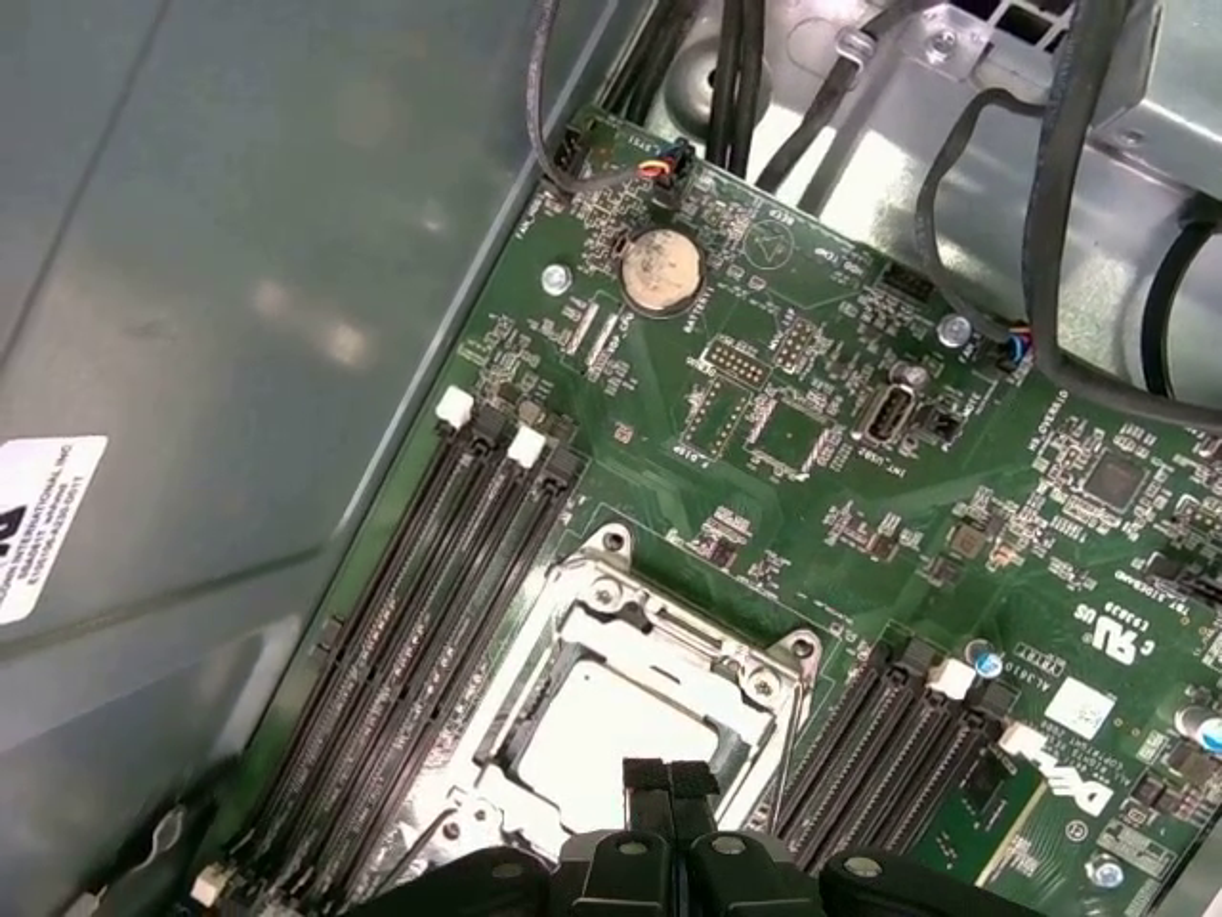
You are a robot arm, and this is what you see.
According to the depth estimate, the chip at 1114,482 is 183 mm from the camera.
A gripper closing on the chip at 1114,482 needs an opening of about 12 mm.
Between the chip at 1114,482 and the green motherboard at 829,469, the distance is 68 mm.
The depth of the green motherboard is 192 mm.
